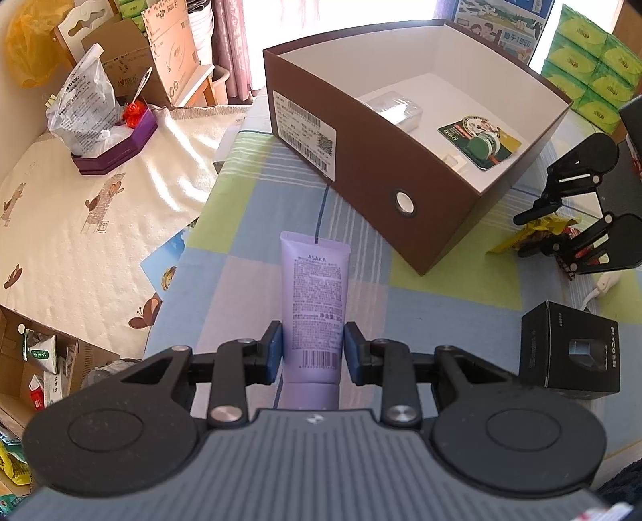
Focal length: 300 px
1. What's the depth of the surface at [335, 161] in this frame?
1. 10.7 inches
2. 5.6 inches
1
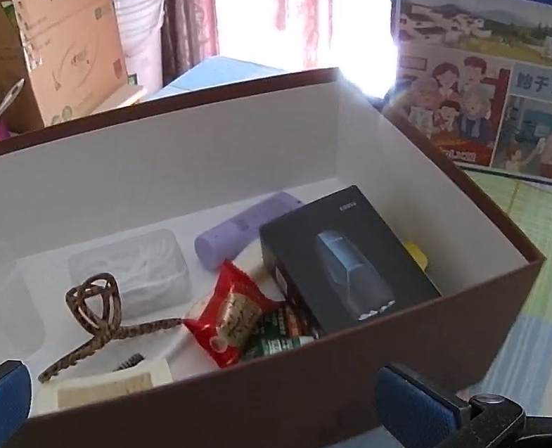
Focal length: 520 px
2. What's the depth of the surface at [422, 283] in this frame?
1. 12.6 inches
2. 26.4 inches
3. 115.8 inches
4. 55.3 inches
1
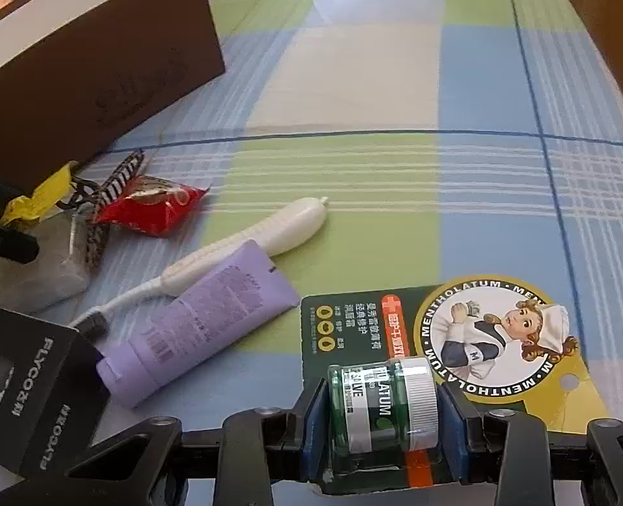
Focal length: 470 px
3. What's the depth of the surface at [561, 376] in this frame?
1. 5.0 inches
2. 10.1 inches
1
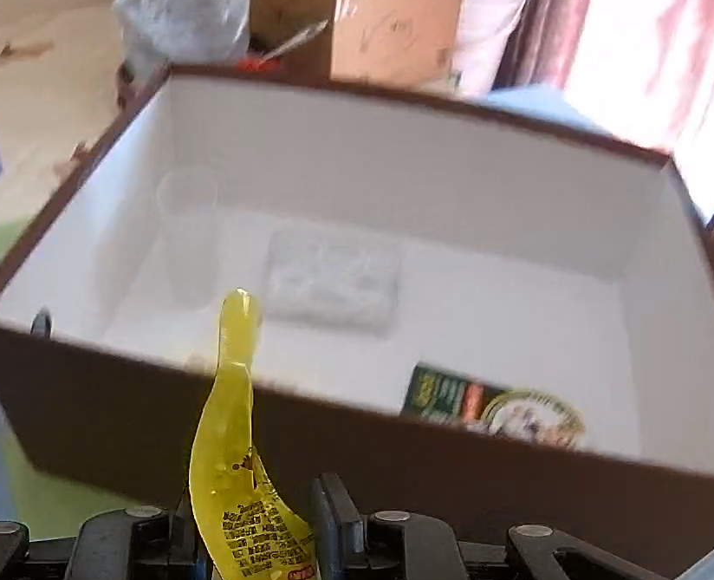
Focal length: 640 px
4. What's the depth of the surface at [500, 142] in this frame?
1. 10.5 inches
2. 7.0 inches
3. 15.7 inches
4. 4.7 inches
3
